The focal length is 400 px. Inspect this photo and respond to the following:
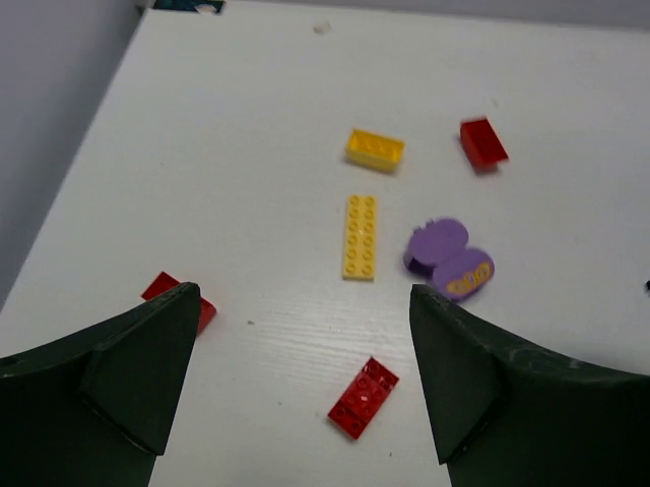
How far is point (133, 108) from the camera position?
51.1 centimetres

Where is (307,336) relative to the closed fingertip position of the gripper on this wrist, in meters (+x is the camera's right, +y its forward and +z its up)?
(-0.004, 0.232, -0.068)

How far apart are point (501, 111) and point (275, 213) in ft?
1.042

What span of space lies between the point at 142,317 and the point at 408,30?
59.8 cm

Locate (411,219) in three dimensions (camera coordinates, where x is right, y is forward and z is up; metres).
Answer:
(0.103, 0.436, 0.030)

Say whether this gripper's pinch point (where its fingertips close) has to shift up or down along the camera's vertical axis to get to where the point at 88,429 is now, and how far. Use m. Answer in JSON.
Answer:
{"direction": "down", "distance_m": 0.020}

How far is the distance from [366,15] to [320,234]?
0.372 m

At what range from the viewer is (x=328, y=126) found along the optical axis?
49.5cm

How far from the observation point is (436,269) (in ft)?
1.236

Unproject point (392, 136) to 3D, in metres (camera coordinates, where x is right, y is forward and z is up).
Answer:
(0.092, 0.486, 0.136)

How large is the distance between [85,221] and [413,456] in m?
0.410

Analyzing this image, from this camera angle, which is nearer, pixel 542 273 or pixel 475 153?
pixel 542 273

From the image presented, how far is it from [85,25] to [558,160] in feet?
2.074

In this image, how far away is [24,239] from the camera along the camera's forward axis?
46.6 centimetres

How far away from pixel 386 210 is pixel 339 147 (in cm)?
10.1

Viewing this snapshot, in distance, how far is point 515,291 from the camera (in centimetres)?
39.9

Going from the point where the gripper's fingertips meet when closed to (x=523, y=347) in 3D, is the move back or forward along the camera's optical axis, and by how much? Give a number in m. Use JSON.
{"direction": "back", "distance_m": 0.064}

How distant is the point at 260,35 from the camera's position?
0.569 metres

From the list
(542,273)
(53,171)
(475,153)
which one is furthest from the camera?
(53,171)

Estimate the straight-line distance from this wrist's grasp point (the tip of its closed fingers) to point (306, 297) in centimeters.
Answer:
25.2

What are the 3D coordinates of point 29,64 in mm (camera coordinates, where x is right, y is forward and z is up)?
(-328, 450, 209)

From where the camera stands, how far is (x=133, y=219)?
0.440m

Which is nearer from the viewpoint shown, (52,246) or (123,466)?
(123,466)

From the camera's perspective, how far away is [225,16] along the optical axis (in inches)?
23.17

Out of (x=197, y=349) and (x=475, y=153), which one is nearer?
(x=197, y=349)

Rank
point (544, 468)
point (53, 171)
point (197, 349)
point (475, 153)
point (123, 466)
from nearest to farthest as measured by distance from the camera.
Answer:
1. point (544, 468)
2. point (123, 466)
3. point (197, 349)
4. point (475, 153)
5. point (53, 171)

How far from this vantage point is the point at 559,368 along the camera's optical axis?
2.74 inches
